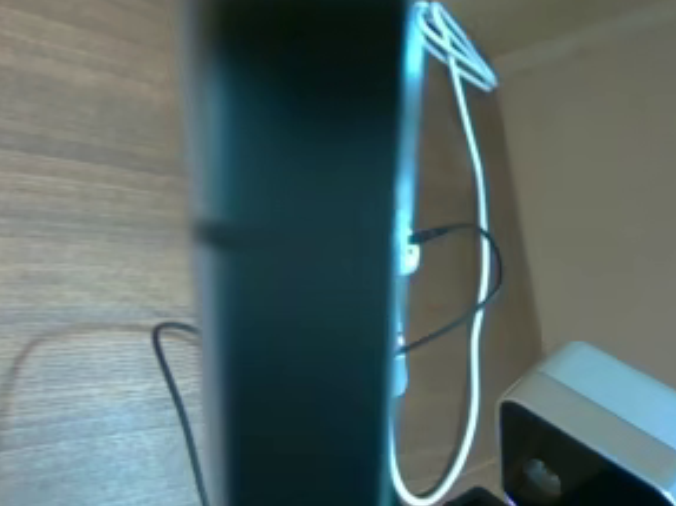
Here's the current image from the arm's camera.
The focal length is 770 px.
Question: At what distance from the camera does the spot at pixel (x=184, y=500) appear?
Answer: About 0.492 m.

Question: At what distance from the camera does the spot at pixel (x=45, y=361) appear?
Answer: About 0.433 m.

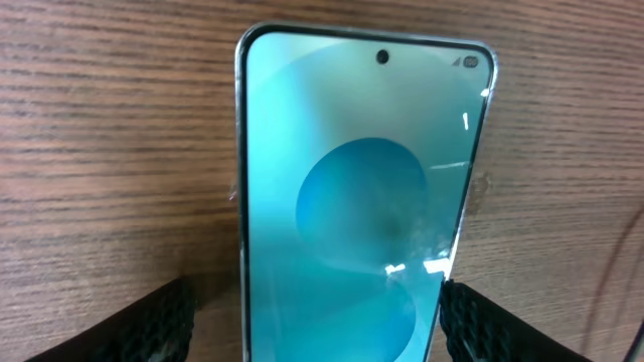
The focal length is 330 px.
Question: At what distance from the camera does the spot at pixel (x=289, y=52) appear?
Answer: About 0.075 m.

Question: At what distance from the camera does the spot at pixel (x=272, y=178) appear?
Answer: About 0.085 m.

